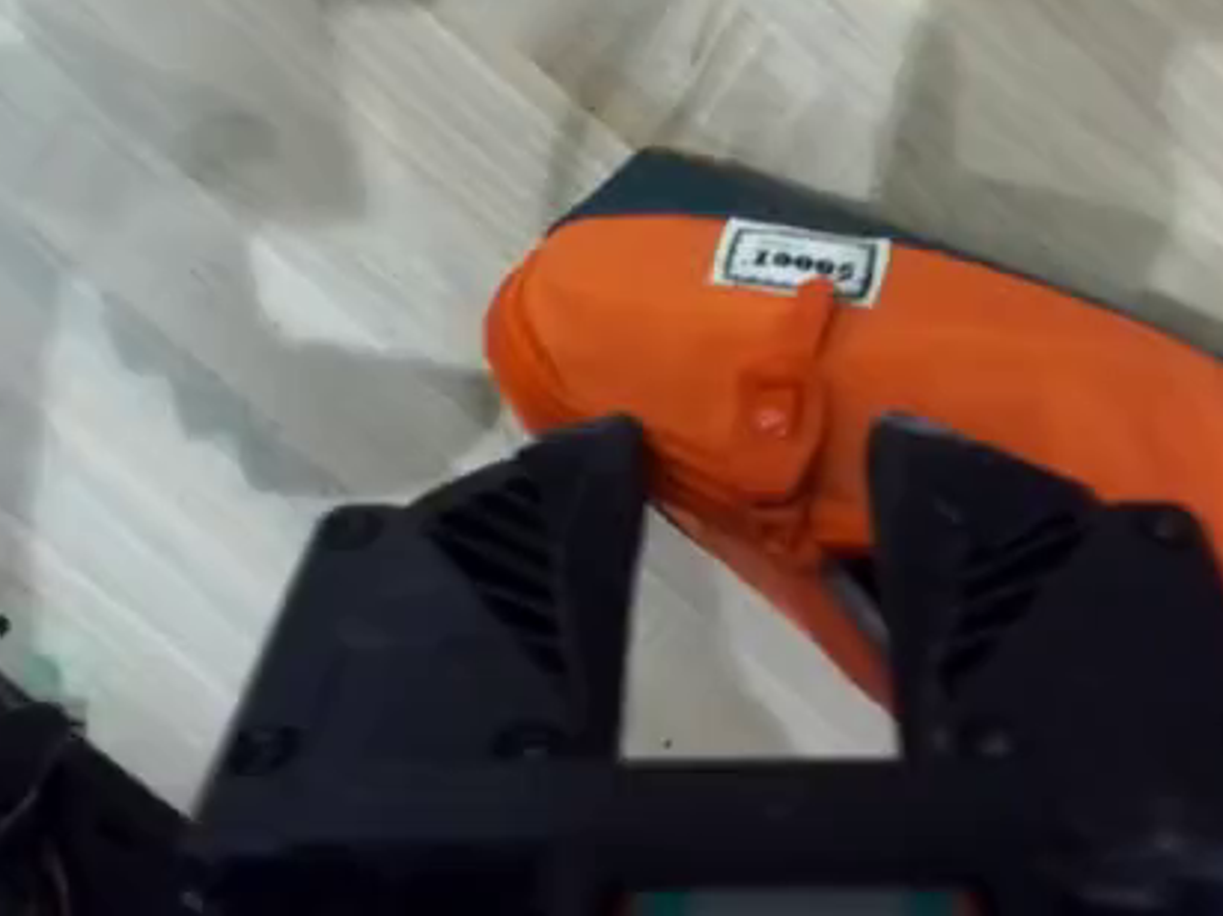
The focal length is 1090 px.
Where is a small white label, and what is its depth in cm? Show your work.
Pixel: (775, 257)
Endpoints: (718, 250), (883, 273)
Apparent span = sqrt((883 - 718)^2 + (273 - 250)^2) = 167 px
Real span ≈ 3.8 cm
Depth = focal length * real span / apparent span = 1090 * 3.8 / 167 = 24.8 cm
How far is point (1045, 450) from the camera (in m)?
0.226
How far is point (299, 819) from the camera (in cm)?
9.6
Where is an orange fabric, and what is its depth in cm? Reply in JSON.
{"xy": [754, 376], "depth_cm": 22.8}
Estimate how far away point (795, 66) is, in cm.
26.8
